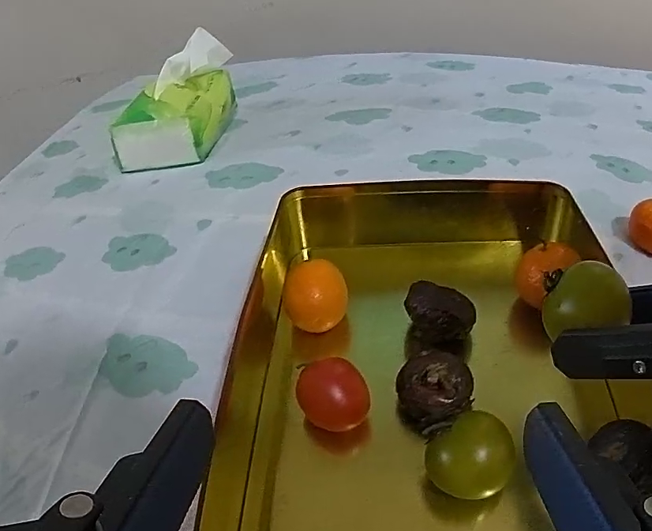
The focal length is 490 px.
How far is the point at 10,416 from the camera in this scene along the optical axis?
0.774 feet

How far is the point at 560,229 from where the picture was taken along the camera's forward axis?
274 mm

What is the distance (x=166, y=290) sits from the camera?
308 millimetres

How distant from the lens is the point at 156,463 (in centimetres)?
8.8

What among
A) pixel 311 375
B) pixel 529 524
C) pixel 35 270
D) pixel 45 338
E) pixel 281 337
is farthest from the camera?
pixel 35 270

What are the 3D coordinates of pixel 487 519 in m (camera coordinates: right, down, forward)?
(0.064, 0.104, 0.171)

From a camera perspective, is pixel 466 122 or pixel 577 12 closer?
pixel 466 122

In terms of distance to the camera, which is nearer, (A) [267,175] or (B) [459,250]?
(B) [459,250]

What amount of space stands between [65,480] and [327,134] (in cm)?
37.3

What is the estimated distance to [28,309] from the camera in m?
0.309

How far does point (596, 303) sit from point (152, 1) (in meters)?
1.008

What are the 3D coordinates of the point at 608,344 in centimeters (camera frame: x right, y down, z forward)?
(9.1, 2.5, 13.6)

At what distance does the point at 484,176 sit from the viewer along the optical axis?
0.374m

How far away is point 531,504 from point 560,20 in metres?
0.856

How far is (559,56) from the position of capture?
774mm

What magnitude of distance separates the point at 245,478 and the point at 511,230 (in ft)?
0.709

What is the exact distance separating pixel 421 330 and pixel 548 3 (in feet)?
2.566

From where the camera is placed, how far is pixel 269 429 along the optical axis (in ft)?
0.717

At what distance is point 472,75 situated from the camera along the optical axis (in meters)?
0.571

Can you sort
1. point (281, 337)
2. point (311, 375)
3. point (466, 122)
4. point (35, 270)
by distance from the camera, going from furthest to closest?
point (466, 122), point (35, 270), point (281, 337), point (311, 375)

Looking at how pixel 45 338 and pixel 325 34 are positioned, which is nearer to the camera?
pixel 45 338

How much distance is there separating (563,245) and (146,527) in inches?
9.44

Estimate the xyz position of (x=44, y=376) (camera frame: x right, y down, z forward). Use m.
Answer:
(-0.175, 0.067, 0.259)
